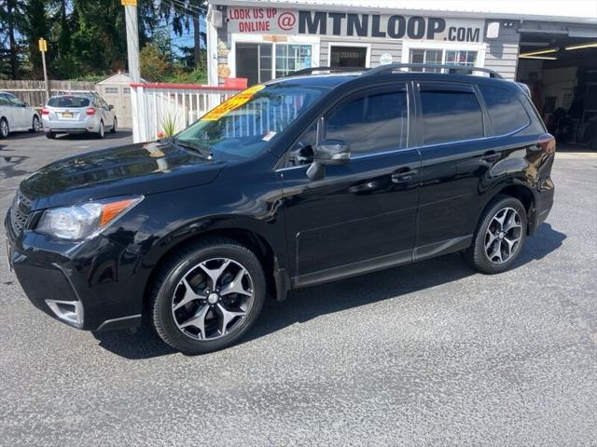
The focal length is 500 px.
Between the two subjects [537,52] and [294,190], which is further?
[537,52]

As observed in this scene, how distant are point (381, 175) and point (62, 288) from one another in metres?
2.29

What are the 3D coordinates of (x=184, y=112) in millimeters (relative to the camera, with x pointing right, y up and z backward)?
(-2115, 2063, -9211)

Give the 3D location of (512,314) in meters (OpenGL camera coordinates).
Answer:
(1.72, -0.73, -3.99)

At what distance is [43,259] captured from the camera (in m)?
2.87

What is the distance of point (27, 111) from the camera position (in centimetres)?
1772

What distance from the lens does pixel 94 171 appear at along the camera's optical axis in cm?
336

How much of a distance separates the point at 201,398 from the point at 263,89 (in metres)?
2.66

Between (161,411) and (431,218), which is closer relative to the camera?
(161,411)

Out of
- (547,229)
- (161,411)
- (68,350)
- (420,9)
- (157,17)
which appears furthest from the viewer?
(157,17)

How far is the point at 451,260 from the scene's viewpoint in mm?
5211

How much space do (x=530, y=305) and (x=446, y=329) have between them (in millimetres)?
928

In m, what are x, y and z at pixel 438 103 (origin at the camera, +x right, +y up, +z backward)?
(1.19, 1.02, -4.22)

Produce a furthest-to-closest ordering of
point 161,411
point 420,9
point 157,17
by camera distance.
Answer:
point 157,17 → point 420,9 → point 161,411

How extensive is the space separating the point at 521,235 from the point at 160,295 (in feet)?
11.7

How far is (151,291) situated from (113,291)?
0.81ft

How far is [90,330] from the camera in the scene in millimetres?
2936

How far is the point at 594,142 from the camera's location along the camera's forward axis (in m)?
17.8

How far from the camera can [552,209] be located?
296 inches

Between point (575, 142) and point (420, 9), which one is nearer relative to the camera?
point (420, 9)

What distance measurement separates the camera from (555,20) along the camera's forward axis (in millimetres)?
12727

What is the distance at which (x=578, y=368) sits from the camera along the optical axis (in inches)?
128

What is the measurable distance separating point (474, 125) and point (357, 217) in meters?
1.60
